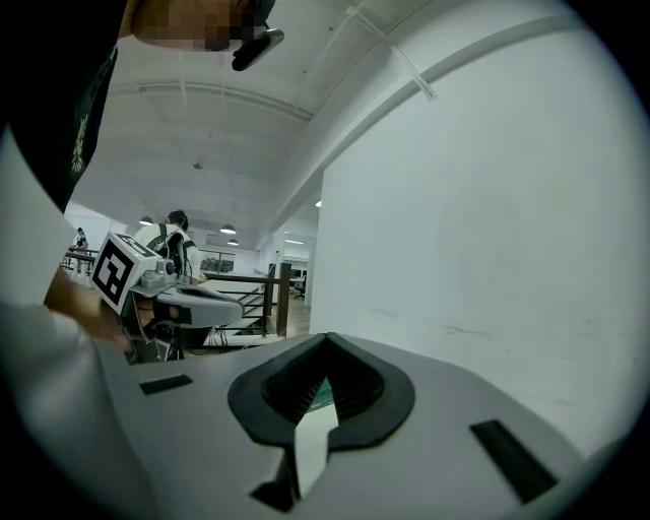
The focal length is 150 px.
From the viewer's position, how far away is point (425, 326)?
452 mm

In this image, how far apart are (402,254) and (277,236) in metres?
3.972

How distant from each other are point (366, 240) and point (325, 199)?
0.660 metres

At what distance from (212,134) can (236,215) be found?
2.895 meters

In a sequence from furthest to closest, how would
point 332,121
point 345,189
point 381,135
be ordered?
point 332,121
point 345,189
point 381,135

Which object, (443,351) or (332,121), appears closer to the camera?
(443,351)

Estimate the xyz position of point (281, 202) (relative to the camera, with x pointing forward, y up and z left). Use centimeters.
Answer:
(266.1, 103.4, 82.6)

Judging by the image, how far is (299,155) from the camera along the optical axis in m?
2.131

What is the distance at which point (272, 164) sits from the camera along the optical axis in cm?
318.4

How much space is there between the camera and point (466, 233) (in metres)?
0.370

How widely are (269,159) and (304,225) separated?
2011mm

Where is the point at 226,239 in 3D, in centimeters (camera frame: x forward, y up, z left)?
(483.1, 69.5, 352.3)

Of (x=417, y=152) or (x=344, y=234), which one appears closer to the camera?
(x=417, y=152)

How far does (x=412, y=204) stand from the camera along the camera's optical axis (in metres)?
0.551

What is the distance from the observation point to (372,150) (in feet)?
2.565

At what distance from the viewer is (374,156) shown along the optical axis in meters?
0.767

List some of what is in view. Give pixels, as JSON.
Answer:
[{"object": "railing", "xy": [255, 296]}, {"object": "person", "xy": [178, 239]}]

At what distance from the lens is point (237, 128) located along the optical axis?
209.8 centimetres
